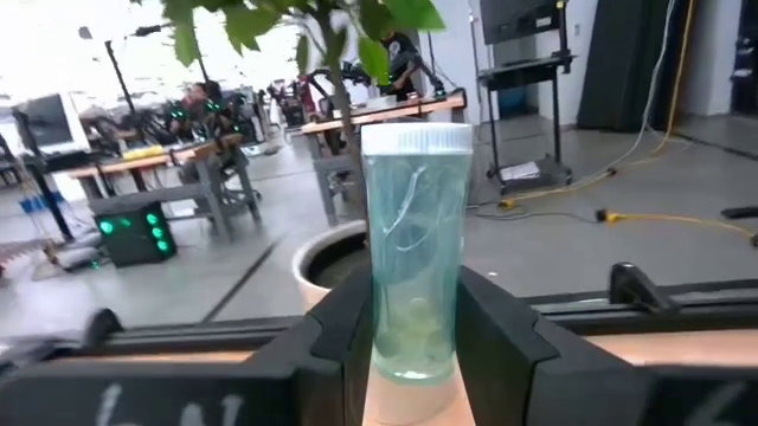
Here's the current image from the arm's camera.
Relative to the camera, the pale teal bottle at (x=417, y=153) sits at a depth of 8.0 cm.
The real-world width of the pale teal bottle at (x=417, y=153) is close to 2.1 cm.
From one end to the other, the white cap at (x=393, y=137) is roughly 2.4 cm.
Straight-line distance, the white cap at (x=393, y=137) to the pale teal bottle at (x=417, y=153): 0.6 cm.
